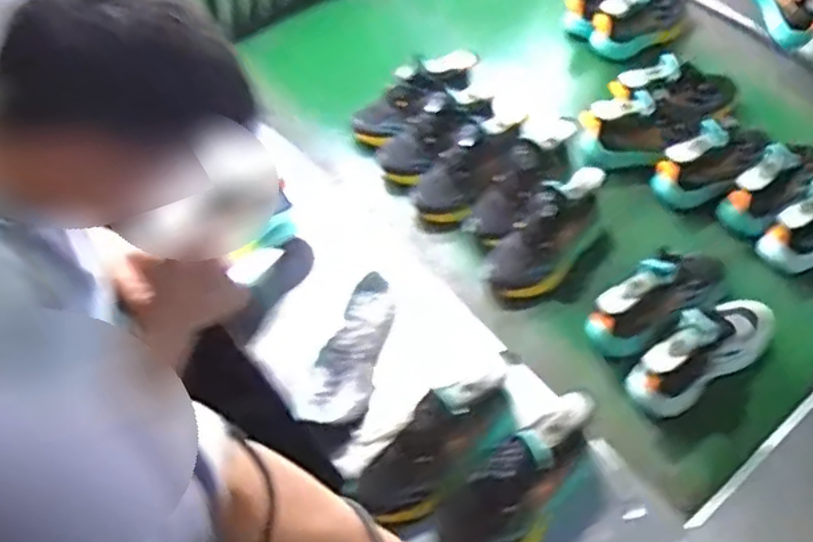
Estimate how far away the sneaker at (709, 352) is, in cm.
90.8
